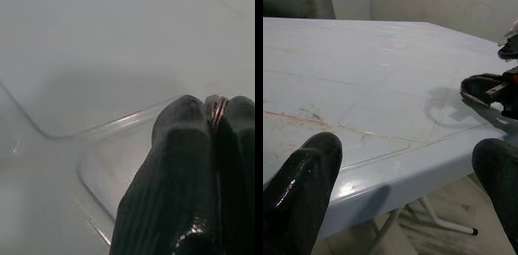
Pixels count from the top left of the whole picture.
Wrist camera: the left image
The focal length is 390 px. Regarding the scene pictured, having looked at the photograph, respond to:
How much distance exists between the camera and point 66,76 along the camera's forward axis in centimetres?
14.5

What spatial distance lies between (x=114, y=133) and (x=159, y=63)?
1.60 inches

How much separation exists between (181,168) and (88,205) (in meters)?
0.055

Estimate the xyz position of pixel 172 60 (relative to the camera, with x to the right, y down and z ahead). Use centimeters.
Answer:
(1.8, -2.8, 15.8)

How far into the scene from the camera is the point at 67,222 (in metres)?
0.111

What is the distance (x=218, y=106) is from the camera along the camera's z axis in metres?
0.092

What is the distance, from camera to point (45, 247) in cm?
10.6

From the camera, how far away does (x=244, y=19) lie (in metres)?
0.184

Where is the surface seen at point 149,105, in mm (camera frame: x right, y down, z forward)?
(8, -8, 140)

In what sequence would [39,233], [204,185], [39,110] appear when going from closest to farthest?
[204,185], [39,233], [39,110]

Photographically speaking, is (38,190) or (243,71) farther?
(243,71)

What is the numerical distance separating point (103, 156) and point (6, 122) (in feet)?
0.110

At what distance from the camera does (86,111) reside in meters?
0.136

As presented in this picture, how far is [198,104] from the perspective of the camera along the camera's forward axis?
0.329 feet

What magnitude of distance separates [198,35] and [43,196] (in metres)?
0.099

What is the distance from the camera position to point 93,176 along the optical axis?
120 mm

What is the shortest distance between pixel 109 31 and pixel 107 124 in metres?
0.051

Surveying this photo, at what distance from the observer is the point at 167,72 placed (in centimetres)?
15.2

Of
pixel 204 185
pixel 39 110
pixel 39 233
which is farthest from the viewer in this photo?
pixel 39 110

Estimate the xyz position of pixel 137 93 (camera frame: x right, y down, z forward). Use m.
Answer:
(0.004, -0.013, 0.143)

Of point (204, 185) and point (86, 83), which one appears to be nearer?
point (204, 185)

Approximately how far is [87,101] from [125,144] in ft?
0.074
